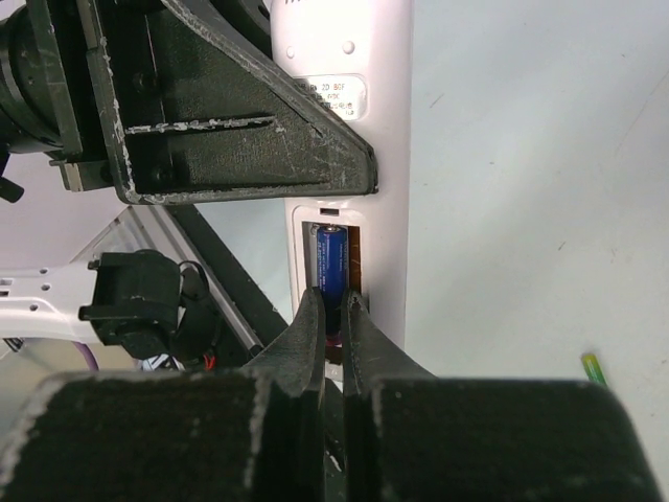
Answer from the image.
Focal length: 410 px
### How far away from the viewer does the point at (x=363, y=251) sit, in millimeters? Reply in plain English.
Around 140 mm.

### From the camera, how far is the point at (x=598, y=280), in millimeters? Reply in plain English.
Around 340 mm.

### Find the depth of the point at (x=340, y=217). Use millimeters. Reply in plain English.
Roughly 137 mm.

### Would you say the point at (x=238, y=218) or the point at (x=124, y=103) is farther from the camera? Reply in plain English.
The point at (x=238, y=218) lies farther out.

### How far does the camera sit from the point at (x=198, y=304), in millimeters? Reply in plain English.
The camera is 450 mm from the point at (x=198, y=304).

### How much distance separates the camera from the point at (x=568, y=326), in millimeters? Reply in plain English.
Roughly 334 mm from the viewpoint.

